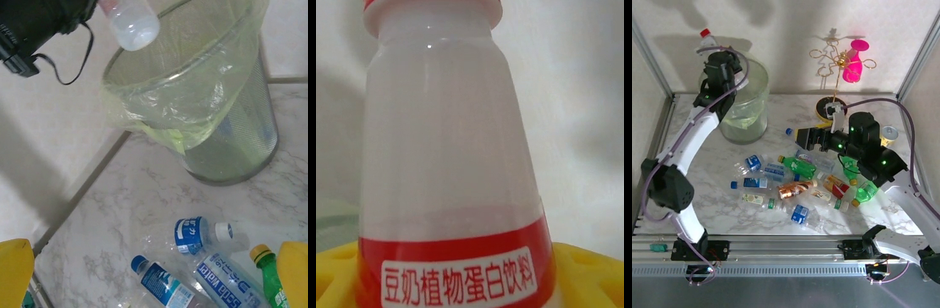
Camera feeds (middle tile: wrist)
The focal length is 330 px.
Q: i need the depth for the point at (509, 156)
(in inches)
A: 2.4 inches.
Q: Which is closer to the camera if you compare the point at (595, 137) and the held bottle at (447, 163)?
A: The held bottle at (447, 163).
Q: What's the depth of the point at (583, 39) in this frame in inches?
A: 10.5 inches.
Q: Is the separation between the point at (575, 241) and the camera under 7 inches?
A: No.
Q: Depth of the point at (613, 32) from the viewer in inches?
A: 10.2 inches.
